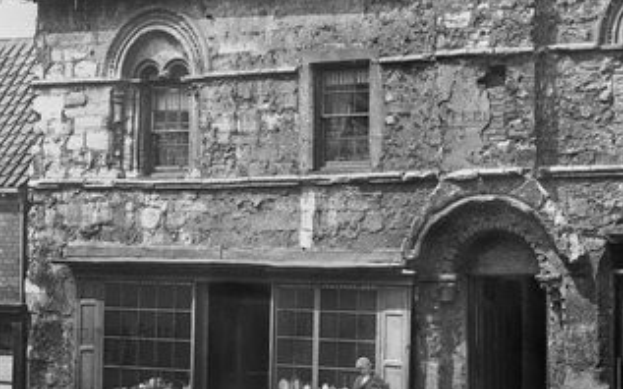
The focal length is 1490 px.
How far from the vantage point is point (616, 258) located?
1977cm

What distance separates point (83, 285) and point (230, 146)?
3.40 m

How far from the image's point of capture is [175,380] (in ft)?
76.2

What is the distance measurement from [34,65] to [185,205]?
553cm

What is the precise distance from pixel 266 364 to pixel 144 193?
3286 mm

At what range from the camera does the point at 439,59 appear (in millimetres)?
20743

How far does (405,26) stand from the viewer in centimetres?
2117

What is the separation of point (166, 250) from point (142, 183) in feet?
3.74

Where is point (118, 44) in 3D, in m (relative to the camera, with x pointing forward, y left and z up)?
(23.73, 3.04, 2.38)

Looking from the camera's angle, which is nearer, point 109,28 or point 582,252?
point 582,252

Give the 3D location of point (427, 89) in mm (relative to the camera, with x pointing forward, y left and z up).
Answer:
(21041, -1639, 1487)

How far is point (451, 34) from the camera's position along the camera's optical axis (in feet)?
67.7

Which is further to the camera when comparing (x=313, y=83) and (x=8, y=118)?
(x=8, y=118)

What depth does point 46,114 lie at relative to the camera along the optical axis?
24.5m

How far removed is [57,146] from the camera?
79.8 feet

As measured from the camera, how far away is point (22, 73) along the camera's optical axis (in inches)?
1061

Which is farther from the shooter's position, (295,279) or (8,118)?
(8,118)

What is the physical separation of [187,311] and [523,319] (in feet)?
16.9

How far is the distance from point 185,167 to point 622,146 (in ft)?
23.5

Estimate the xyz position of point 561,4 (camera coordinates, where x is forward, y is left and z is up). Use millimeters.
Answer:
(20104, -3389, 2576)

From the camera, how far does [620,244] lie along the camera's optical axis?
19702 mm
